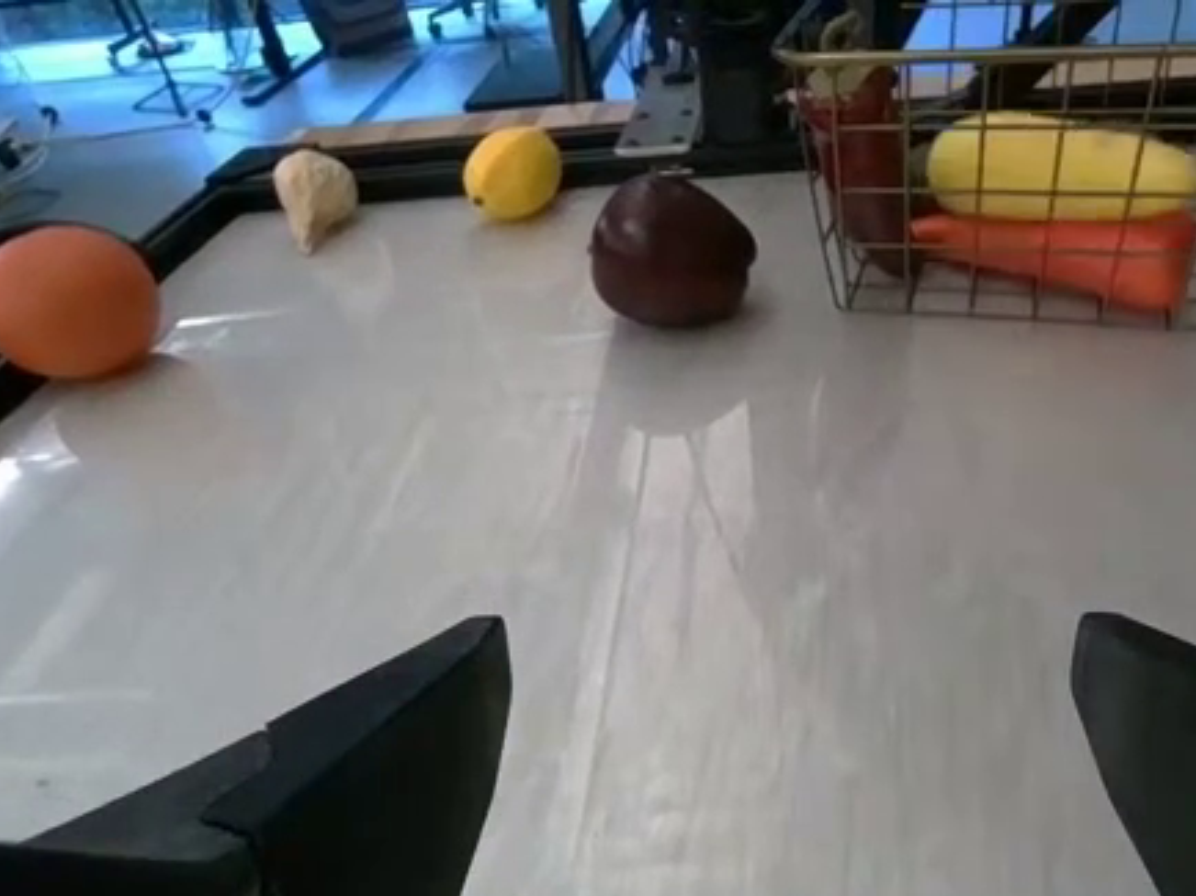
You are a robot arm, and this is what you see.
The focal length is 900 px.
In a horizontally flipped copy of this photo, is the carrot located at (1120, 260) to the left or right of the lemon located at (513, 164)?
Left
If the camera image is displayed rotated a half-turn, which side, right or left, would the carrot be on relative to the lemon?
Left
